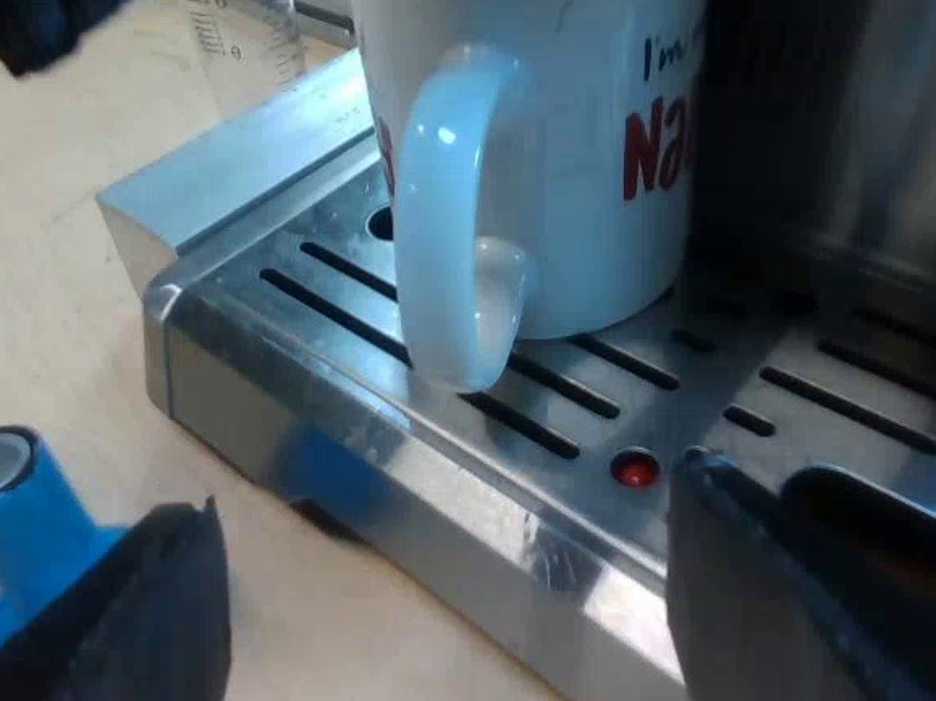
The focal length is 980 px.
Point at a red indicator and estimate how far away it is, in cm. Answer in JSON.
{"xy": [636, 470], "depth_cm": 21.9}
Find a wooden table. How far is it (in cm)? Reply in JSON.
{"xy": [15, 298], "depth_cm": 39.1}
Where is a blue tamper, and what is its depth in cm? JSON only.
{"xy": [15, 524], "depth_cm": 22.5}
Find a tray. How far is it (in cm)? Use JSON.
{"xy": [306, 394], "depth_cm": 25.3}
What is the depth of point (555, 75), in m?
0.20
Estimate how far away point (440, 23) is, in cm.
19.8
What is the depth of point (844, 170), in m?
0.25
